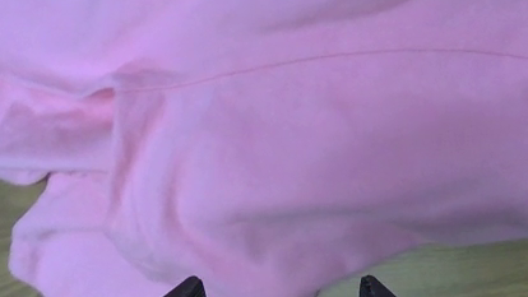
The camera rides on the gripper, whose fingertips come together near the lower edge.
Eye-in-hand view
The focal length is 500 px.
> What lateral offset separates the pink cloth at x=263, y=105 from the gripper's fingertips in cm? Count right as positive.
-0.8
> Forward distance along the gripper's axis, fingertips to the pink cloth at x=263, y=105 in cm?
8.4
